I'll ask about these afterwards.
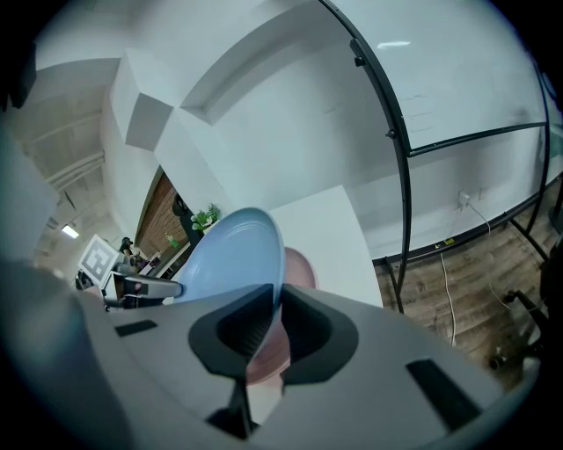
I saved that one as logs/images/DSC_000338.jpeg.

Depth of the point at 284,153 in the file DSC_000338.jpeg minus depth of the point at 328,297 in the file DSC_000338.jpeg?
0.554 metres
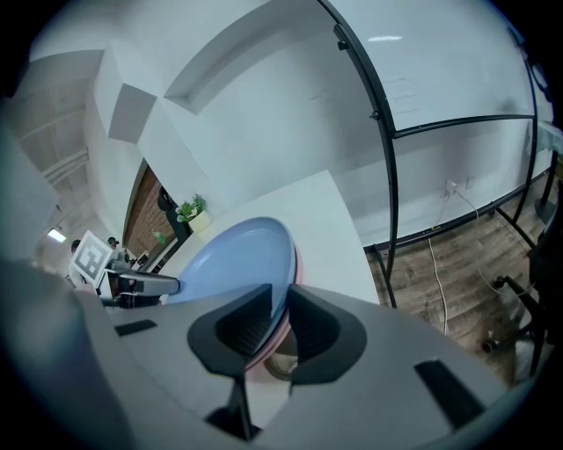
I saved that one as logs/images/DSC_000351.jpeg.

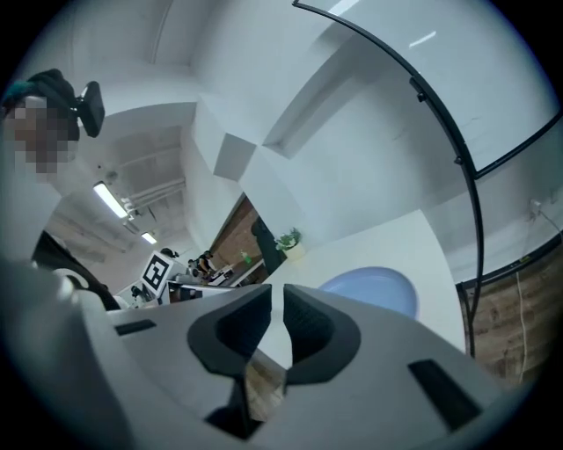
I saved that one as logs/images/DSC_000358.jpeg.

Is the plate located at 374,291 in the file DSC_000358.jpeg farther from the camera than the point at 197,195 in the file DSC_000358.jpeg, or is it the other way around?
the point at 197,195 in the file DSC_000358.jpeg
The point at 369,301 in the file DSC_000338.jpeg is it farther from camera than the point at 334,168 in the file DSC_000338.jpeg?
no
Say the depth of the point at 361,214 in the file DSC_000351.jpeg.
0.714 metres
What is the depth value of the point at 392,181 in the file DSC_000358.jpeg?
0.536 metres
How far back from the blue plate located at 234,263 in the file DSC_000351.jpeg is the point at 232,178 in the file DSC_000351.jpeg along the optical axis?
0.566 metres
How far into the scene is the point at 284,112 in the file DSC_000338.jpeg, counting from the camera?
0.521 metres
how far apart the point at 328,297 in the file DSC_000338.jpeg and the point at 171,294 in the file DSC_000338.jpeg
0.259 metres
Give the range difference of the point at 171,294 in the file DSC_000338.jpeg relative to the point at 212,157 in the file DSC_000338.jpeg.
-0.434 metres
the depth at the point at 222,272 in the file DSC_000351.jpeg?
0.203 metres
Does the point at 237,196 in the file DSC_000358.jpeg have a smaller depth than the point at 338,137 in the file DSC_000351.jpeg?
no
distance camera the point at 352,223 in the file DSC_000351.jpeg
0.214 metres
